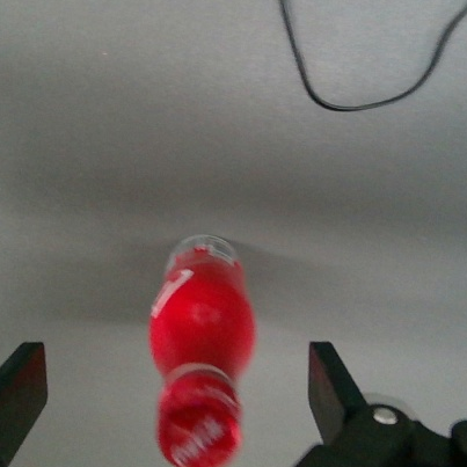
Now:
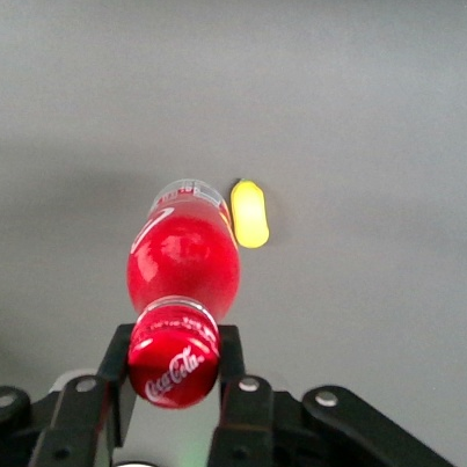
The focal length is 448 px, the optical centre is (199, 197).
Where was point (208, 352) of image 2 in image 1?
moved
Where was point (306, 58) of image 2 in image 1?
[347, 343]
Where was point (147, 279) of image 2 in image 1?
moved
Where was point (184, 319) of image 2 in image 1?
moved
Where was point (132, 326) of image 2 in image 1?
on the gripper
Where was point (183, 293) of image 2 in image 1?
moved
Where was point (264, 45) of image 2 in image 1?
[279, 326]
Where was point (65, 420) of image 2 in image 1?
on the gripper
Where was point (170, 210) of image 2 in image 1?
moved
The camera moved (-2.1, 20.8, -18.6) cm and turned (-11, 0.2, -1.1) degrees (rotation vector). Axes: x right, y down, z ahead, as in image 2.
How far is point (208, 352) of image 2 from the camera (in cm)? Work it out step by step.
Same point in image 1: it moved, so can't triangulate
Depth ≈ 12.9 cm
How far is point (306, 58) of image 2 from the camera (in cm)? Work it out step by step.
Same point in image 1: (347, 343)
Lens distortion: small
Corrected for the turn = (347, 343) rotated by (11, -0.2, 1.1) degrees = (337, 255)
Parallax in y = 255 − 58 = 197 px
Pixels from centre = 255 − 197 = 58 px
Depth = (focal length × move down − pixels from centre × move ahead) / parallax = (448 × 20.8 − 58 × (-18.6)) / 197 = (9318.4 − (-1078.8)) / 197 = 10397.2 / 197 = 52.8 cm
